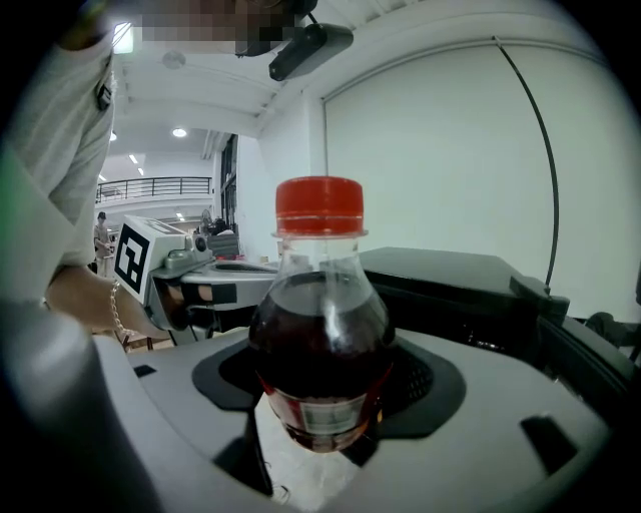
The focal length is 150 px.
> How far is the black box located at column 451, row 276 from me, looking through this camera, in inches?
It's roughly 7.1 inches from the lens.
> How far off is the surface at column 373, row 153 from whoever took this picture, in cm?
98.0 centimetres or so.
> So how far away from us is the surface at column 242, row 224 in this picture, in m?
Approximately 2.533 metres.
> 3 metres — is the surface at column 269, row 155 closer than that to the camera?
Yes
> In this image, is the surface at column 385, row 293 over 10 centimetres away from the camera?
Yes
